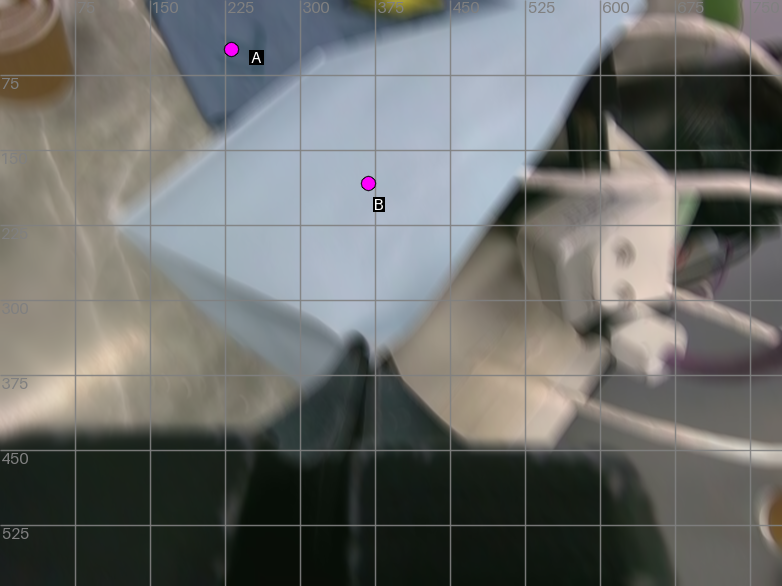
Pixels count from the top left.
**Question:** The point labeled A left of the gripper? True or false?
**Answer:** true

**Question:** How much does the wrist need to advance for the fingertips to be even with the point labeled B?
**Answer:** ~6.7cm

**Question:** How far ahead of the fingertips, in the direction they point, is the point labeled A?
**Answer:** ~34.6cm

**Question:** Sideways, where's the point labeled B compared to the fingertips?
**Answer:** 0.3cm left

